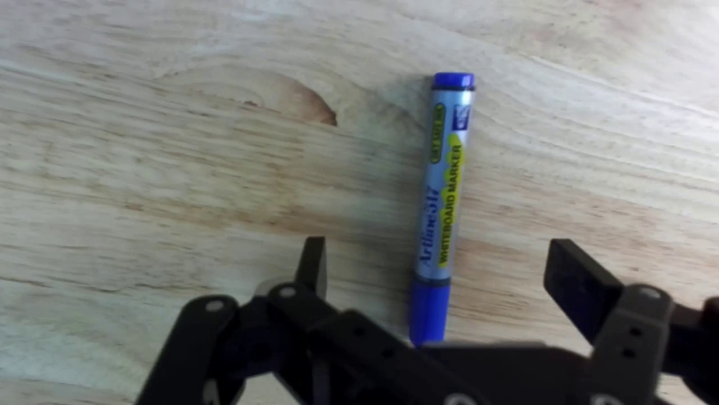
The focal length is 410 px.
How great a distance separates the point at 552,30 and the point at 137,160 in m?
0.188

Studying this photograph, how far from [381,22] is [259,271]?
4.92 inches

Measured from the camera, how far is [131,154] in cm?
17.7

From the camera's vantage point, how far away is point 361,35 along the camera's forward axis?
0.565 ft

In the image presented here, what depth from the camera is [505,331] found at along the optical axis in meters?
0.220

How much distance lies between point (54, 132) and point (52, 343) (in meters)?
0.102

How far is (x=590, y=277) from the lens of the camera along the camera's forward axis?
0.130 m

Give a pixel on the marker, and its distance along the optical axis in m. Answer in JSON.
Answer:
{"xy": [441, 197], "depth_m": 0.180}

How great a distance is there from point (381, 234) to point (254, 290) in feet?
0.220

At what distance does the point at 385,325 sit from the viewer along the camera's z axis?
212 mm

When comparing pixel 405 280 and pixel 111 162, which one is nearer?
pixel 111 162

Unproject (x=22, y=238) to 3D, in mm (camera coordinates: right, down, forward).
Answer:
(-150, 15, 183)

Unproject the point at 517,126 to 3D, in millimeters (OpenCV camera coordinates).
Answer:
(71, -36, 189)

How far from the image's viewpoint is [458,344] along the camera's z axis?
0.322ft

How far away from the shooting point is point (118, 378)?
206mm

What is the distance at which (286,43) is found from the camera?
0.170 meters

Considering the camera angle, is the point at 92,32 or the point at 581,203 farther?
the point at 581,203

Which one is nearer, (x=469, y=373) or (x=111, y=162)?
(x=469, y=373)
